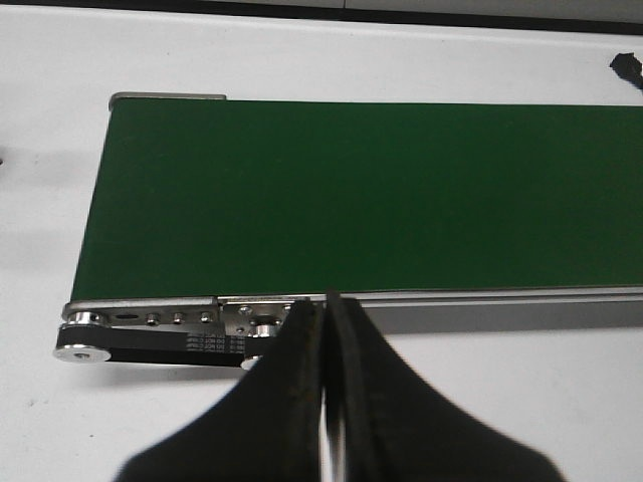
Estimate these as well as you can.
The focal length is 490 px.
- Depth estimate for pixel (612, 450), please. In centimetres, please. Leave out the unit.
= 31.7
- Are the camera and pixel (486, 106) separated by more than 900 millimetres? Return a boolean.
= false
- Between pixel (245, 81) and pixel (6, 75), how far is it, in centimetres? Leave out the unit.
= 20.9
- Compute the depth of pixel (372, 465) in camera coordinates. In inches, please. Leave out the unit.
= 2.4
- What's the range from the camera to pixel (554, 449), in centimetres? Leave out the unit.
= 31.5
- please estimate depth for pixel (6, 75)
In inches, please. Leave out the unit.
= 17.3
